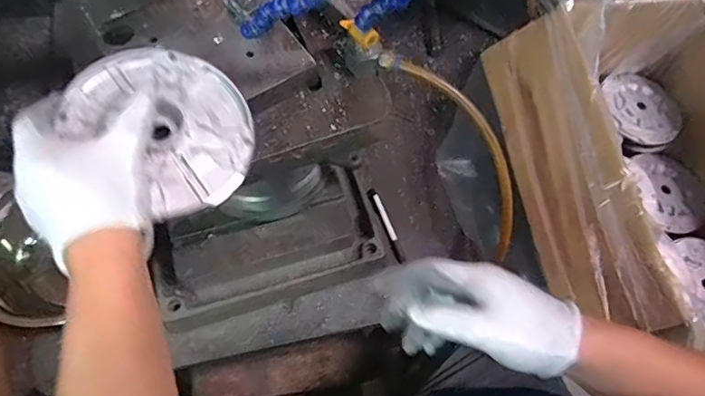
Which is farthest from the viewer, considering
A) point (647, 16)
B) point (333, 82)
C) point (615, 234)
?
point (647, 16)

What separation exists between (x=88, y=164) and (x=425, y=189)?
0.520 metres

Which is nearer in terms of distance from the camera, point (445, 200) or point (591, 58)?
point (591, 58)

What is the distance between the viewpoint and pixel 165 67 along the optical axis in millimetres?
422

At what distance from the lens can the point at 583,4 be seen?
2.135 feet

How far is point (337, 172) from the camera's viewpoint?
0.703m

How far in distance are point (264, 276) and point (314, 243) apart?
8.0 cm

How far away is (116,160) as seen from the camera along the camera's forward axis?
35.2cm

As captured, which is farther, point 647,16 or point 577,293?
point 647,16

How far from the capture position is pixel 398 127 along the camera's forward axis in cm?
84.1

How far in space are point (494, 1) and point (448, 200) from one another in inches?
17.42

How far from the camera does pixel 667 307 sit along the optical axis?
0.484m

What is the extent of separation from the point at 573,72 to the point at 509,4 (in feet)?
1.224

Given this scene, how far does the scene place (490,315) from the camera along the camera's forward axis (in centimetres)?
33.6

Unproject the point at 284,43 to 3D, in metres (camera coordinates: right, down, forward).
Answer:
(-0.060, -0.140, 0.470)

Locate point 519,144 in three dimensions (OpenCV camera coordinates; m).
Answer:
(0.218, -0.069, 0.640)

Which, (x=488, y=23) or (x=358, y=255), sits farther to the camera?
(x=488, y=23)

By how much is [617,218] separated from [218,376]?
0.723 m

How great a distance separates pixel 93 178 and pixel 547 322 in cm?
31.8

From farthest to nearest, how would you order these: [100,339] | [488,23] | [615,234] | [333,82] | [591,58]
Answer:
[488,23], [591,58], [615,234], [333,82], [100,339]

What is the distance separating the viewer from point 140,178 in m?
0.361

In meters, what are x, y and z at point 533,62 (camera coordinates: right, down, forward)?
(0.244, -0.180, 0.664)

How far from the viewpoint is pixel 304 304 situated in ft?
2.318
